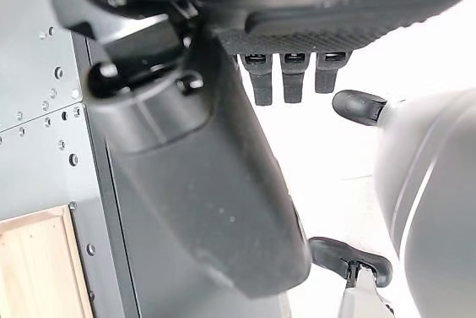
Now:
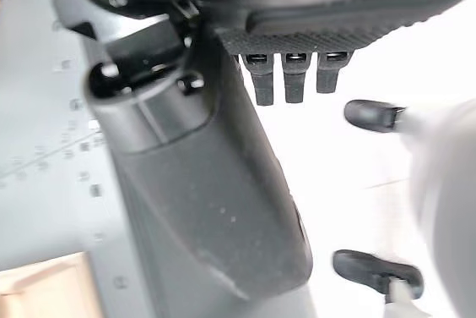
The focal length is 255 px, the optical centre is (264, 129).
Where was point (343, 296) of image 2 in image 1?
[315, 279]
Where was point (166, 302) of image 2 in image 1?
[140, 271]
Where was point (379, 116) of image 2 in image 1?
[366, 108]
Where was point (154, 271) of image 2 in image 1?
[130, 242]
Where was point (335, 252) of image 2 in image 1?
[309, 239]
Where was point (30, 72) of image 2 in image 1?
[14, 37]
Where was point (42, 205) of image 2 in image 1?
[21, 169]
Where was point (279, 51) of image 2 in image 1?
on the gripper
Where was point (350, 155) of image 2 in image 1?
[334, 146]
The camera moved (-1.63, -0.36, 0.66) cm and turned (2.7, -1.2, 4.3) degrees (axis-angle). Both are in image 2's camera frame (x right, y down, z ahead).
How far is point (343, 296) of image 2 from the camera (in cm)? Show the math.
Same point in image 1: (315, 279)
Lens distortion: small
Corrected for the turn = (315, 279) rotated by (-2.7, 1.2, -4.3) degrees = (334, 292)
Parallax in x = 334 - 343 = -9 px, too small to triangulate
Estimated depth ≈ 56.9 cm
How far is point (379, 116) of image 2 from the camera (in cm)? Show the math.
Same point in image 1: (366, 108)
Lens distortion: small
Corrected for the turn = (366, 108) rotated by (-2.7, 1.2, -4.3) degrees = (370, 112)
Parallax in x = 370 - 379 = -9 px, too small to triangulate
Estimated depth ≈ 53.0 cm
